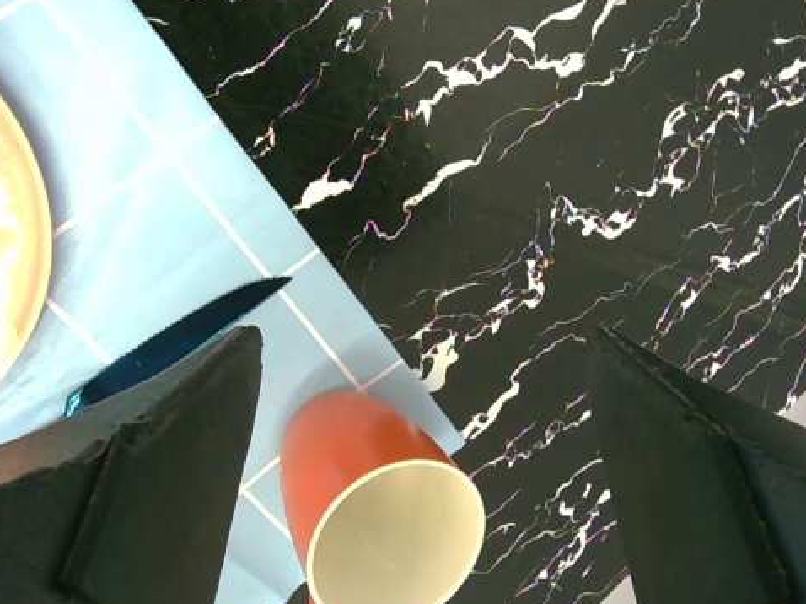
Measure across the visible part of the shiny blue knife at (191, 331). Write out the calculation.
Physical span ≈ 11.6 cm
Endpoints: (66, 413), (274, 278)
Apparent span = sqrt((274 - 66)^2 + (413 - 278)^2) = 248 px
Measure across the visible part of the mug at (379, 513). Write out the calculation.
Physical span ≈ 8.2 cm
Endpoints: (292, 534), (478, 490)
Apparent span = sqrt((478 - 292)^2 + (534 - 490)^2) = 191 px
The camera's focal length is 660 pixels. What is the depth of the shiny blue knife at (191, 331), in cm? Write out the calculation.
Distance from the camera = focal length * physical span / apparent span = 660 * 11.6 / 248 = 30.9 cm
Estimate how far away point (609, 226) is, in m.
0.42
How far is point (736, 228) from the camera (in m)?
0.47
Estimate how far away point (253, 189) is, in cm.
32.3
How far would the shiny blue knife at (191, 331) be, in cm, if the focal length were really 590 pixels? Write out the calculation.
Distance from the camera = focal length * physical span / apparent span = 590 * 11.6 / 248 = 27.6 cm
